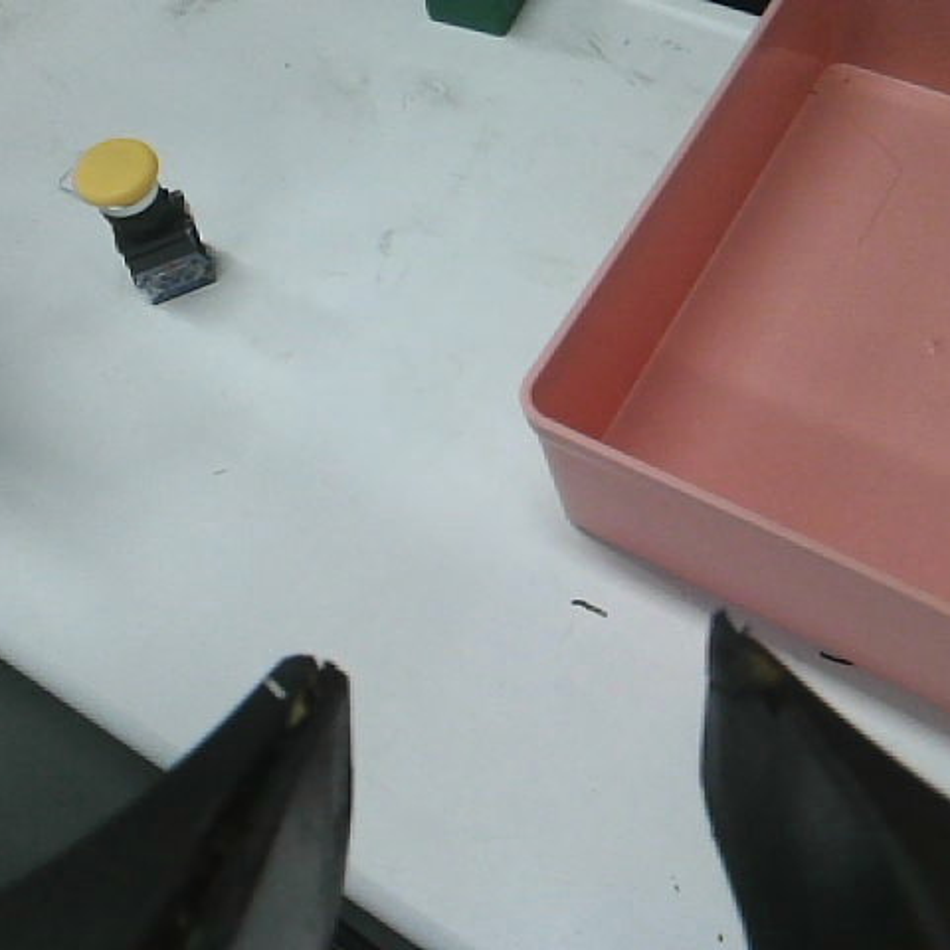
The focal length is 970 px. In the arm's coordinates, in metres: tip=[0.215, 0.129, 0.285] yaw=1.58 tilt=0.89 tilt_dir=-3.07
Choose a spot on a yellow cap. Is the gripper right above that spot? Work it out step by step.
Yellow cap: pixel (117, 173)
Spot straight below the gripper: (587, 919)
Offset right in the picture ≈ -0.184 m
Offset up in the picture ≈ 0.293 m
Picture right, in the arm's axes = (cos(yaw), sin(yaw)) = (cos(1.58), sin(1.58)) = (-0.009, 1.000)
Picture up, in the arm's axes = (-sin(yaw), cos(yaw)) = (-1.000, -0.009)
Move = offset right * picture right + offset up * picture up = -0.184 * (-0.009, 1.000) + 0.293 * (-1.000, -0.009) = (-0.291, -0.187) m
Target = tip + move = (0.215, 0.129) + (-0.291, -0.187) = (-0.076, -0.058) m
Length of the move = sqrt((-0.291)^2 + (-0.187)^2) = 0.346 m
Lined up (within 0.02 m)? 0.346 >= 0.02, so no
